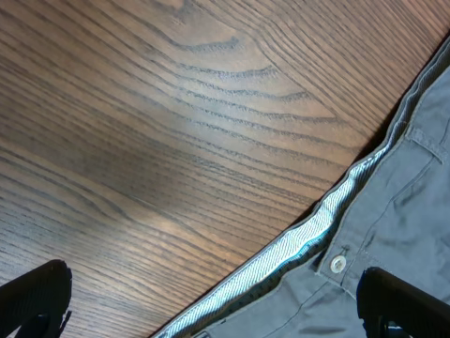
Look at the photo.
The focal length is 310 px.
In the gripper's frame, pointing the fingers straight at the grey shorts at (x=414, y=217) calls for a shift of 7 inches right and 3 inches down.
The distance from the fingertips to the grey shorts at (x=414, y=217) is 10 inches.
